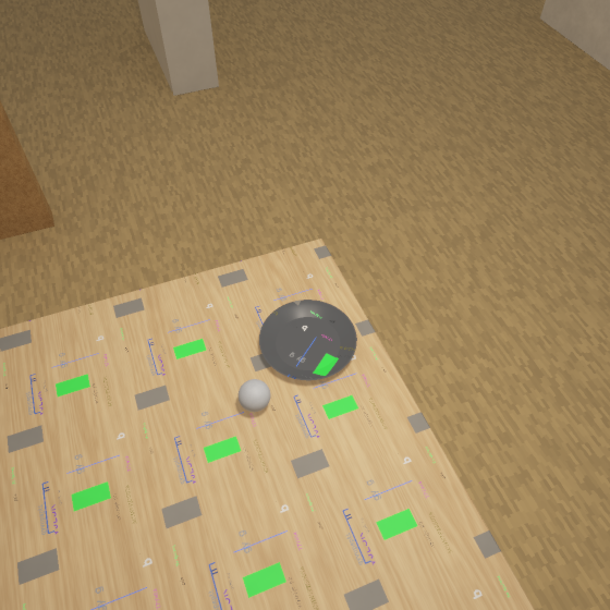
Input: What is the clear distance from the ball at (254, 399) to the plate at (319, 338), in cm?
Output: 3 centimetres.
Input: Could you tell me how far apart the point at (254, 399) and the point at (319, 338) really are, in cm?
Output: 15 centimetres.
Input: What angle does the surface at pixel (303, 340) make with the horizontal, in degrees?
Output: 0 deg.
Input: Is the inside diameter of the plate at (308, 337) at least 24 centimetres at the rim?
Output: No.
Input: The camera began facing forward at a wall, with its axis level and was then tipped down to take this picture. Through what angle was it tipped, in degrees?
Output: 52 deg.
